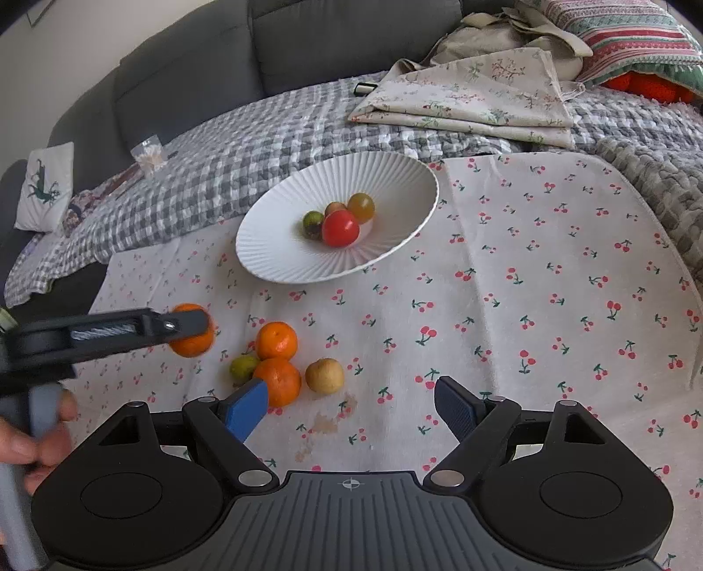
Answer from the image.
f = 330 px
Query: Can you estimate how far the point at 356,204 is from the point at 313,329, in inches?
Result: 5.4 in
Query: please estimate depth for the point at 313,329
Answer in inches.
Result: 11.0 in
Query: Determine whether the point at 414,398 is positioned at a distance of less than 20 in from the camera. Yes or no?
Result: yes
